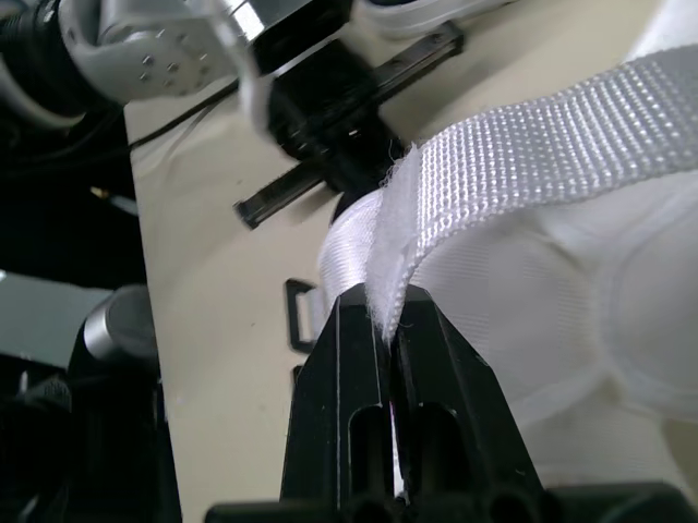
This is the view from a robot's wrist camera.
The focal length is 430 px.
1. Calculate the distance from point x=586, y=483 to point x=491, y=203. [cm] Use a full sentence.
The distance separating point x=586, y=483 and point x=491, y=203 is roughly 11.3 centimetres.
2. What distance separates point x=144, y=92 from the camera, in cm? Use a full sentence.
The camera's distance to point x=144, y=92 comes out to 22.7 centimetres.
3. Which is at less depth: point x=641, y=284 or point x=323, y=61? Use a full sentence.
In this photo, of point x=641, y=284 and point x=323, y=61, the one closer to the camera is point x=641, y=284.
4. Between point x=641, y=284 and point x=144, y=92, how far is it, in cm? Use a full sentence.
The direct distance between point x=144, y=92 and point x=641, y=284 works out to 24.3 centimetres.
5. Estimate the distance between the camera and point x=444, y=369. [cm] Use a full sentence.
The estimated depth of point x=444, y=369 from the camera is 6.6 centimetres.
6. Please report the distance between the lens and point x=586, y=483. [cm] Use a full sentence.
From the lens, point x=586, y=483 is about 13.1 centimetres away.
